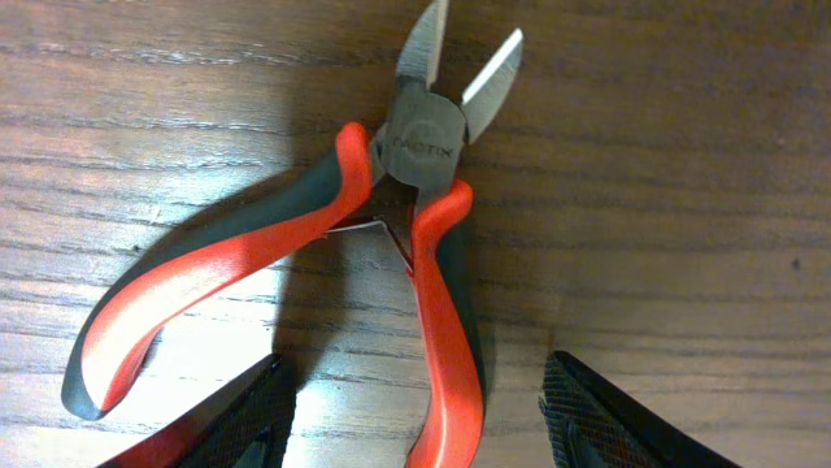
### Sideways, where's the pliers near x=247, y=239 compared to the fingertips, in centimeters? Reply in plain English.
The left/right displacement of the pliers near x=247, y=239 relative to the tool tip is 2.8 cm left.

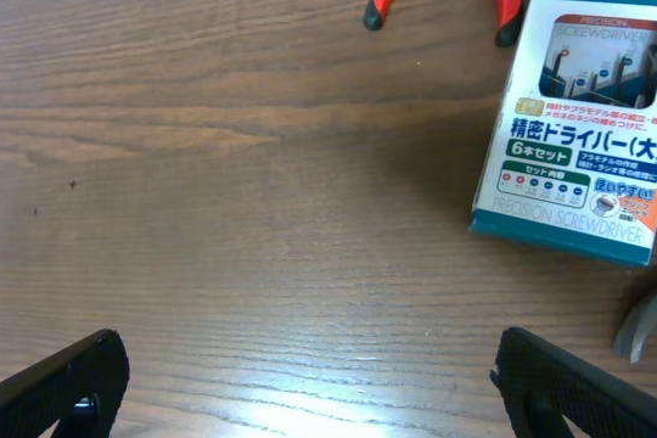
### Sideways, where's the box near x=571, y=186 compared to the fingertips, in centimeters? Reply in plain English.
The left/right displacement of the box near x=571, y=186 relative to the tool tip is 12.7 cm right.

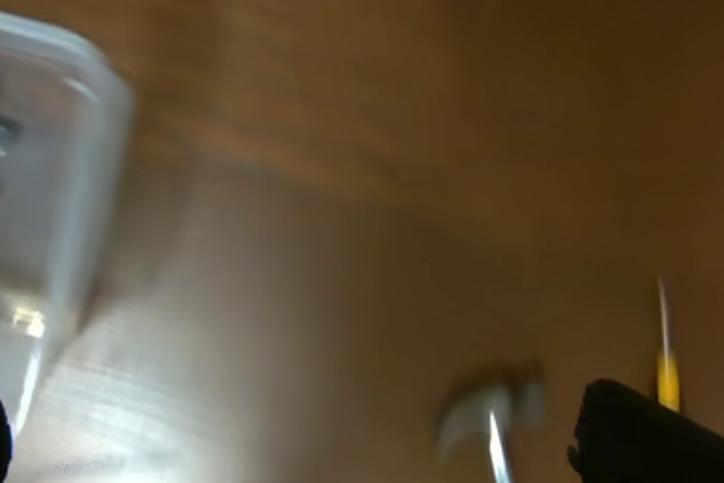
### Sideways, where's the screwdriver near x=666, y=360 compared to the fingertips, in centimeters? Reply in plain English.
The left/right displacement of the screwdriver near x=666, y=360 relative to the tool tip is 23.1 cm right.

